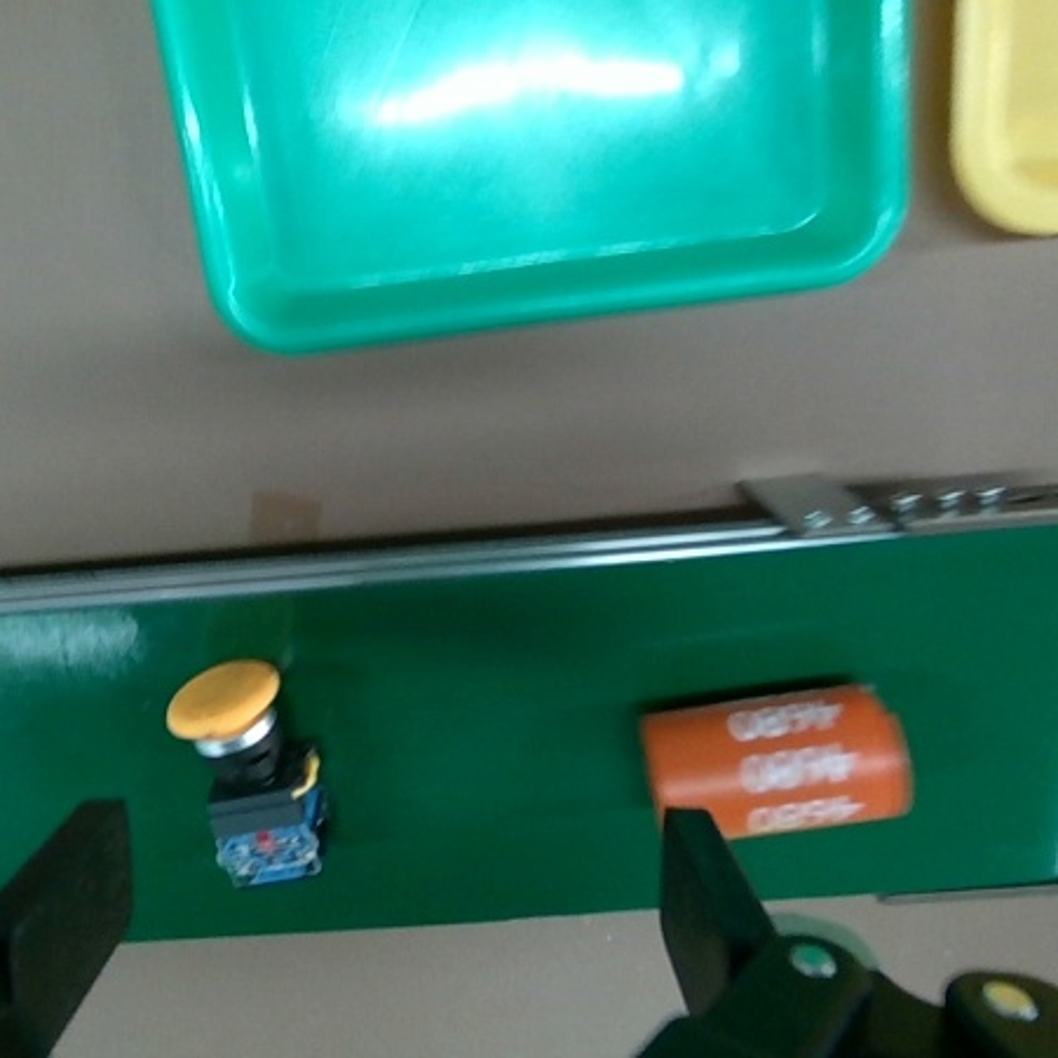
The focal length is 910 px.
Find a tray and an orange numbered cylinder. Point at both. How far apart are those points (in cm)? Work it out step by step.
Tray: pixel (449, 132), depth ≈ 33.7 cm
Orange numbered cylinder: pixel (810, 758), depth ≈ 30.7 cm
Difference across the image ≈ 25.6 cm
Depth difference = 33.7 − 30.7 = 3.0 cm
Distance = √(difference across the image² + depth difference²) = √(25.6² + 3.0²) = 25.8 cm
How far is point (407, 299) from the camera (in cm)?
34.5
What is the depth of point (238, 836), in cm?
32.1
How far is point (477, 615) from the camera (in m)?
0.321
